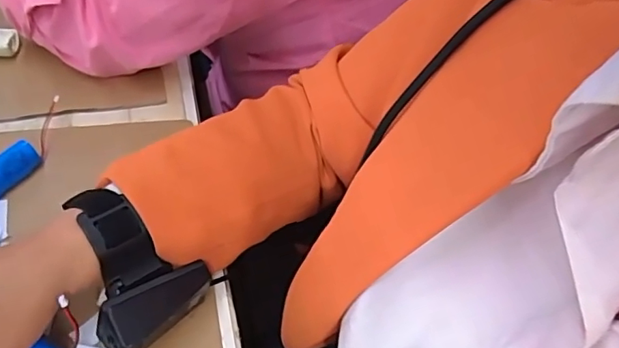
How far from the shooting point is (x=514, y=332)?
231mm

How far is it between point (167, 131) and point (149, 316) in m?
0.196

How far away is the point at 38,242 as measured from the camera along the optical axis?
0.882ft

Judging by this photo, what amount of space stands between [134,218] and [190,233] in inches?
1.35

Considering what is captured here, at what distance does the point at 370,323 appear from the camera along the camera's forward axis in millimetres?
266

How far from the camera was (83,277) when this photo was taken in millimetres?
274

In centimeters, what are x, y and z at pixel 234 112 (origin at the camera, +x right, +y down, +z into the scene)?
(-5.5, -4.4, 37.2)

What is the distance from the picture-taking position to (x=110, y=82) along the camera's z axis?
1.501 ft

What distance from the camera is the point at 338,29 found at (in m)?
0.445

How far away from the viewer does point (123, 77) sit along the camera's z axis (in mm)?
458

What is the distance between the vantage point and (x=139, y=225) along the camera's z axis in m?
0.292

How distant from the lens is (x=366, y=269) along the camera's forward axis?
0.845ft

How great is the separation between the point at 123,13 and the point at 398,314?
294mm

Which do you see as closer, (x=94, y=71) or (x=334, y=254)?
(x=334, y=254)

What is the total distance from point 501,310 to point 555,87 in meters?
0.099

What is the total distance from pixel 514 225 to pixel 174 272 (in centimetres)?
18.7

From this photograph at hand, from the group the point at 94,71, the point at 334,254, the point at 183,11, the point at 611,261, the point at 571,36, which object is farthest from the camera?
the point at 94,71

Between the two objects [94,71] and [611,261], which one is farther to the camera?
[94,71]

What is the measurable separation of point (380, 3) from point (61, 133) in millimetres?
280

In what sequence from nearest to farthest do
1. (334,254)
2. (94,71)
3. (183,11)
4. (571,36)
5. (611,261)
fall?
1. (611,261)
2. (571,36)
3. (334,254)
4. (183,11)
5. (94,71)

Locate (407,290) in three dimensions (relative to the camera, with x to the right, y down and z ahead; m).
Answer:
(0.047, 0.057, 0.264)

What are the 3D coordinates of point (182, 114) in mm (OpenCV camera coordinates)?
(-111, -52, 446)
